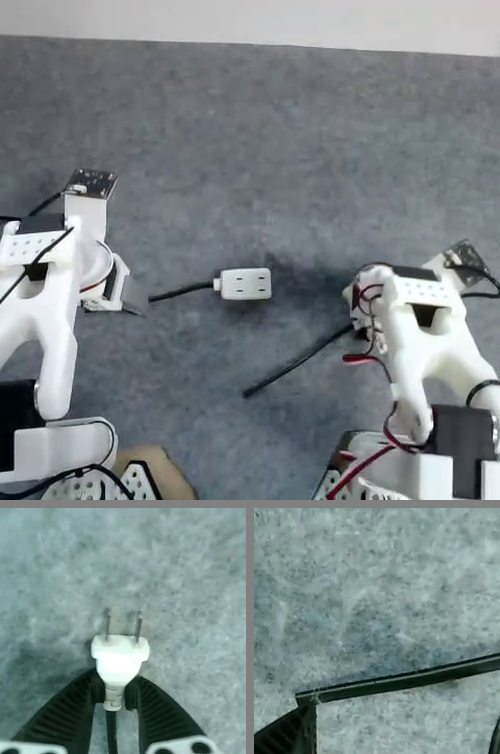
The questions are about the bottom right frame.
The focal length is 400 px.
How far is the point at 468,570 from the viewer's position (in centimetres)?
12.4

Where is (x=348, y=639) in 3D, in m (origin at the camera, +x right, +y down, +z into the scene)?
(-0.009, 0.003, 0.130)

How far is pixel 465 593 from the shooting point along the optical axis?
0.414 feet

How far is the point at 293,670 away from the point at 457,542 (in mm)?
65

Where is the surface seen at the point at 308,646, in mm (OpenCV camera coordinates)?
(-23, 5, 129)

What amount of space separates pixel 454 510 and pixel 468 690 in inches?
2.32

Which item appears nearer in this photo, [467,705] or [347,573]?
[347,573]

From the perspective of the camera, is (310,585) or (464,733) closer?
(310,585)

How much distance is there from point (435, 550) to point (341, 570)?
0.03m

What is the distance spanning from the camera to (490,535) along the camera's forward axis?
0.396 feet

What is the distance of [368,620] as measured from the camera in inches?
5.02

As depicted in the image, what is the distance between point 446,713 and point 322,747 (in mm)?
47

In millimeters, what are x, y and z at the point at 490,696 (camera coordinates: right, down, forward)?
(39, 23, 141)

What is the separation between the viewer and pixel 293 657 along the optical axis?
13.1 centimetres

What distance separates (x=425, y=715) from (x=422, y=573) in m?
0.05

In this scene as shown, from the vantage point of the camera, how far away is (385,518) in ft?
0.38

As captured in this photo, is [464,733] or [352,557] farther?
[464,733]

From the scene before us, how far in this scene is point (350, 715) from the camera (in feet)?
0.46

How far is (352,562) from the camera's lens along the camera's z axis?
0.12 m

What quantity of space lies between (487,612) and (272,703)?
7.7 cm

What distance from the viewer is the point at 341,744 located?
14.5 cm
